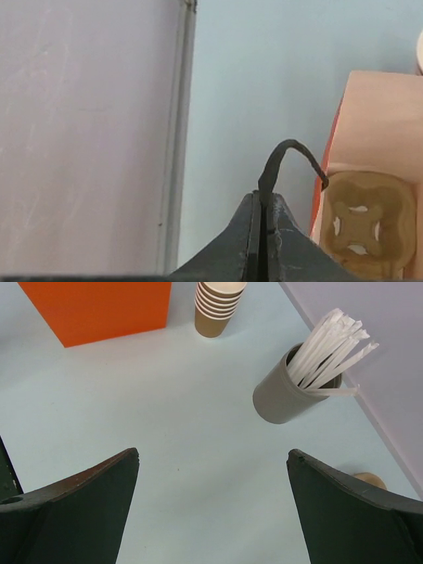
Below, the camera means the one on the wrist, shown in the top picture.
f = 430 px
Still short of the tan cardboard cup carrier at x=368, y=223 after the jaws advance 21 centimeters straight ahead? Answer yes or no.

no

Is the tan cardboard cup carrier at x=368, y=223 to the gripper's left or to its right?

right

